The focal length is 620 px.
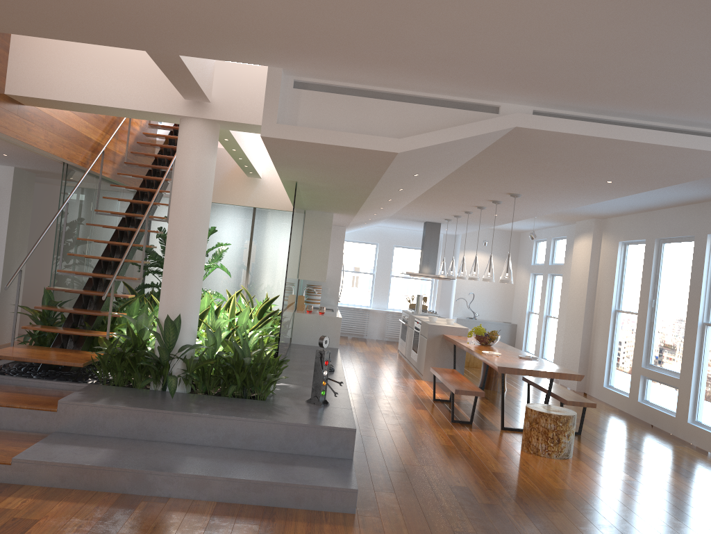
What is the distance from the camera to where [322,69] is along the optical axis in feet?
12.5

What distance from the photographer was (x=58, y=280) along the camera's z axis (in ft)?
21.4

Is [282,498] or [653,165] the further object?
[653,165]

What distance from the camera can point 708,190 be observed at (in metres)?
6.34

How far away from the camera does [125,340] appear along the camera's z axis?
529cm

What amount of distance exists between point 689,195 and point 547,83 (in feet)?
13.2

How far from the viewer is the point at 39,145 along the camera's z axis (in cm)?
554

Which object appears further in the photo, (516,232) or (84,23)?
(516,232)

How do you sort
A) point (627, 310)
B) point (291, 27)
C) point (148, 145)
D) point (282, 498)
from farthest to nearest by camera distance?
1. point (627, 310)
2. point (148, 145)
3. point (282, 498)
4. point (291, 27)

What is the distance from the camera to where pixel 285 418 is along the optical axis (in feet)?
14.7

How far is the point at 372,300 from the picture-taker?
45.6ft

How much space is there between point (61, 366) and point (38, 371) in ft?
0.94

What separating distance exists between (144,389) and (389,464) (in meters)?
2.08

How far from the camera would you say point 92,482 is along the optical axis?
3718 millimetres

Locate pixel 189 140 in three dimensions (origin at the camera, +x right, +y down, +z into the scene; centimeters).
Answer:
(-134, -102, 496)

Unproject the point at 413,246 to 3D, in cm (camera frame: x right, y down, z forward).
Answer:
(131, -46, 1391)

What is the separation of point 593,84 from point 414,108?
1.11 m

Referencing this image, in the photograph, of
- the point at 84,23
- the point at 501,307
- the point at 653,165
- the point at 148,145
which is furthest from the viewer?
the point at 501,307

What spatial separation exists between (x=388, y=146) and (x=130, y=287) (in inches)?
180

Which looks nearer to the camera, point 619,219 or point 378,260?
point 619,219

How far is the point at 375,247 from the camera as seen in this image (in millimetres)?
14009

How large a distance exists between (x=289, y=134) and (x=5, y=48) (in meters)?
2.64

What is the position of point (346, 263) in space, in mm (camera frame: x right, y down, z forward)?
(-213, -87, 13975)
